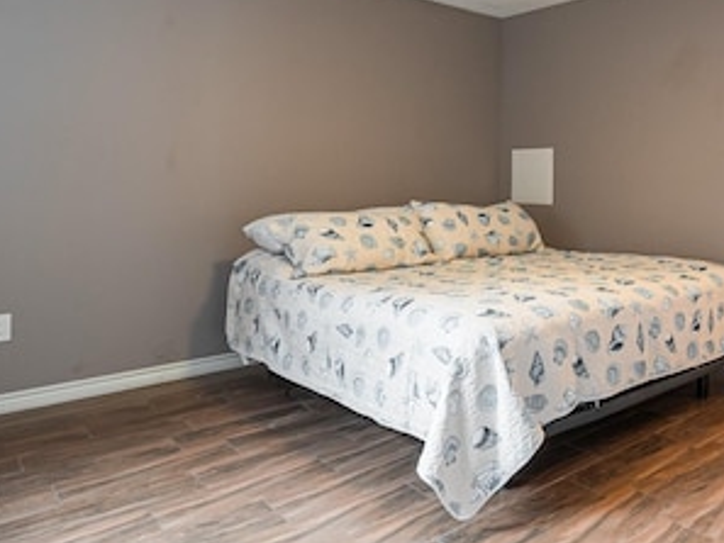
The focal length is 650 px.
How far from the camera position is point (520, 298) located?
2.58m

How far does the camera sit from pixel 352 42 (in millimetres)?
4271

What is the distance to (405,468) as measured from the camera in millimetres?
2678

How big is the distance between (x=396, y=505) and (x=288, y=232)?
1593 millimetres

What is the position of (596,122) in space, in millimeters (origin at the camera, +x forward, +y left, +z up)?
(4281, -1668, 1055)

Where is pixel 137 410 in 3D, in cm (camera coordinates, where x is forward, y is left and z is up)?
(351, 101, -62)

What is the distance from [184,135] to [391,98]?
4.71 ft

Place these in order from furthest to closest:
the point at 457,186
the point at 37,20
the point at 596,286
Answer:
the point at 457,186 → the point at 37,20 → the point at 596,286

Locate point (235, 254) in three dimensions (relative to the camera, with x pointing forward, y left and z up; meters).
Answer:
(4.05, 0.70, 0.13)

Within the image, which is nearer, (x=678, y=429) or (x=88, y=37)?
(x=678, y=429)

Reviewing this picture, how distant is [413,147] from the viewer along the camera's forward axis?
4.64 m

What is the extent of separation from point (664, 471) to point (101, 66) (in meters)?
3.27

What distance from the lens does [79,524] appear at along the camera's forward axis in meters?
2.46

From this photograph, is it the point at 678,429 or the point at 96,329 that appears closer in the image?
the point at 678,429

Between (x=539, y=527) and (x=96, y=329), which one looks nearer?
(x=539, y=527)

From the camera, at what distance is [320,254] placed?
342cm

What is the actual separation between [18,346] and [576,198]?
3.40 m

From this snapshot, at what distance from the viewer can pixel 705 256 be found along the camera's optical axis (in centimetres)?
370

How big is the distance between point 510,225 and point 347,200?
3.62ft

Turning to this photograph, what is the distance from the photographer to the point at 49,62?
3.42m

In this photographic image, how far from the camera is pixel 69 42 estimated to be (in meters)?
3.45

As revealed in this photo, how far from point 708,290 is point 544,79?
2336mm

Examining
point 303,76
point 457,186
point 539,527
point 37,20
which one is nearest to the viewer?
point 539,527
